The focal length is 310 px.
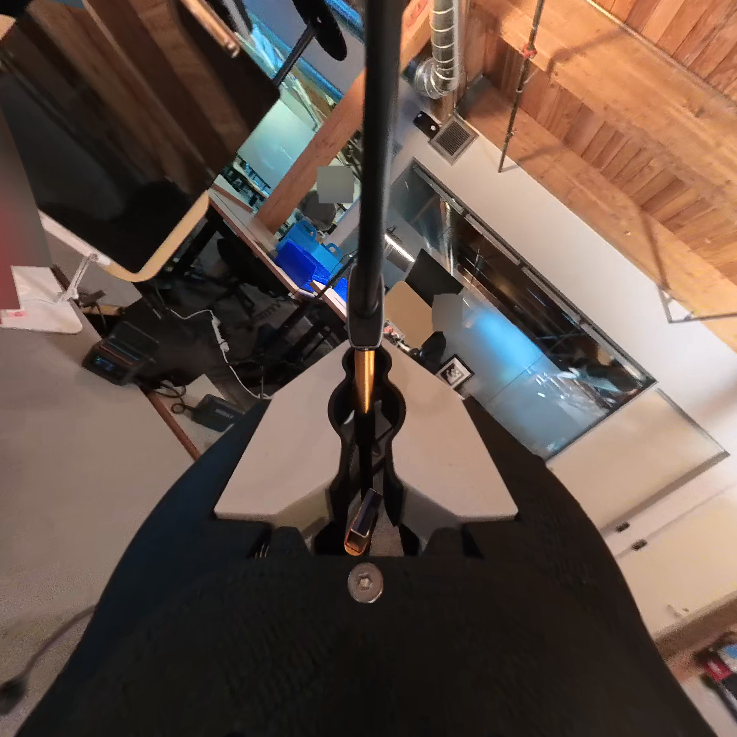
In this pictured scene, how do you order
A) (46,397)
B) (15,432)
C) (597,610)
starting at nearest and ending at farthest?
(597,610) → (15,432) → (46,397)

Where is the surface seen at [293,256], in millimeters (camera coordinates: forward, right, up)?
(1977, -482, 713)

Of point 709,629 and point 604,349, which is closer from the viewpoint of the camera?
point 709,629

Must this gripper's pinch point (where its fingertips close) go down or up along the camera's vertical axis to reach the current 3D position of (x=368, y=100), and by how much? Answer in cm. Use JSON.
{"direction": "up", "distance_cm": 3.8}

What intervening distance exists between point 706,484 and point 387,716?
4.827 m

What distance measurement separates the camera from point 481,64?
3.272m

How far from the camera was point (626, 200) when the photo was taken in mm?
3125

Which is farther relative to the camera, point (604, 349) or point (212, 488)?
point (604, 349)

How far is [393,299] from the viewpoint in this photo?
1745 millimetres

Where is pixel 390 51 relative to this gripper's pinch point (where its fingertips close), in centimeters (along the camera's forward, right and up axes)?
(-10.0, 0.4, 4.2)

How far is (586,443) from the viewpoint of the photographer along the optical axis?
352.0cm

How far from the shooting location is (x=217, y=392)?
2.515 feet

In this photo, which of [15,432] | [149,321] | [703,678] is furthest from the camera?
[703,678]

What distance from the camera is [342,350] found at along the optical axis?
0.120 metres

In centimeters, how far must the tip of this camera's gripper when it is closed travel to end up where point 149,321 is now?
78.7

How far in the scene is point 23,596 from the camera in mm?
321

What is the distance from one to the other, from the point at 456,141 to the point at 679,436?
404.7 cm

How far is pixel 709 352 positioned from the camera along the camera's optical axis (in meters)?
3.106

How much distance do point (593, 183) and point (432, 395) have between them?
4.315m

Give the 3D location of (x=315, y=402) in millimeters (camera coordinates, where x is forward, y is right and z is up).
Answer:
(95, -16, -10)

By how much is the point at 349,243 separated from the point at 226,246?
6.333 feet

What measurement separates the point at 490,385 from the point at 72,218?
3.860m

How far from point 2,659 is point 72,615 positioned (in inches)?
2.11

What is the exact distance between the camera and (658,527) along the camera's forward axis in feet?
10.911

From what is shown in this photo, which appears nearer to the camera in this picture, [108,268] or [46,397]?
[46,397]

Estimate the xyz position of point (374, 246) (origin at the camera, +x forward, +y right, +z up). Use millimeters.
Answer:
(75, 2, 30)

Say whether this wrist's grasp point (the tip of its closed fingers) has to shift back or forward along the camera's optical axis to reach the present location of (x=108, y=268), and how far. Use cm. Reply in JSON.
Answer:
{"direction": "forward", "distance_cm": 39.6}
